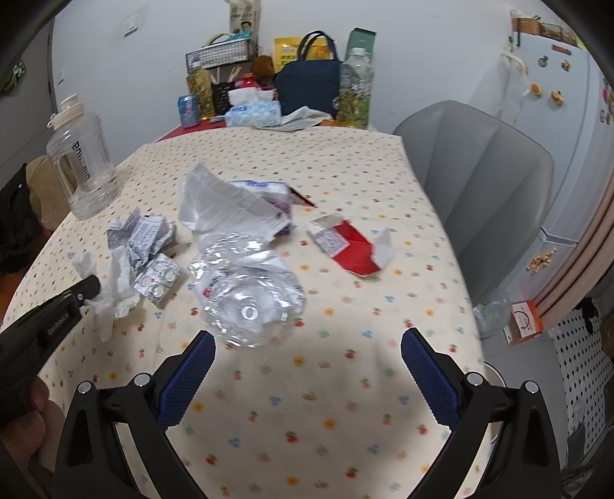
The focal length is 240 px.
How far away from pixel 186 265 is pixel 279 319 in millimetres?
118

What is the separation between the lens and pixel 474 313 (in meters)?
0.802

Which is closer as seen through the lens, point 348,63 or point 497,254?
point 497,254

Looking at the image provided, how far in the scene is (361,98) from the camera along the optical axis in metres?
0.467

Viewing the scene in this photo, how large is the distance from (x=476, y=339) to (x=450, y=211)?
487 millimetres

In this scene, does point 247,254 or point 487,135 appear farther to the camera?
point 487,135

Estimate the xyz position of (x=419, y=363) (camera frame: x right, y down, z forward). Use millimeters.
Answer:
(48, 43, 86)

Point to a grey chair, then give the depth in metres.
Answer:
(483,184), 0.430 metres

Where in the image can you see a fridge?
(556, 115)

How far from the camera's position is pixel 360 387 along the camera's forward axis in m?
0.144

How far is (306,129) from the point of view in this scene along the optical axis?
0.488 meters

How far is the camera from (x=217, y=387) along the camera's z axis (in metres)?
0.140

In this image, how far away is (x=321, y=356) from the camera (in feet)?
0.525

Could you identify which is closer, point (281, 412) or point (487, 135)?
point (281, 412)

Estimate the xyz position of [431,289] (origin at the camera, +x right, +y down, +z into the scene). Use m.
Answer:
(0.118, 0.025, 0.201)

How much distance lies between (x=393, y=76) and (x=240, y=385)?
109.7 centimetres

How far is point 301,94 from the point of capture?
53.4 centimetres

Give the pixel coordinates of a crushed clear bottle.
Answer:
(250, 295)

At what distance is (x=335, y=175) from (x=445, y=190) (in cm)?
38.6

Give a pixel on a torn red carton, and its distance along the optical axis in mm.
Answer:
(353, 249), 231 mm

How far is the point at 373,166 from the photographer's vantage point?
37.3cm
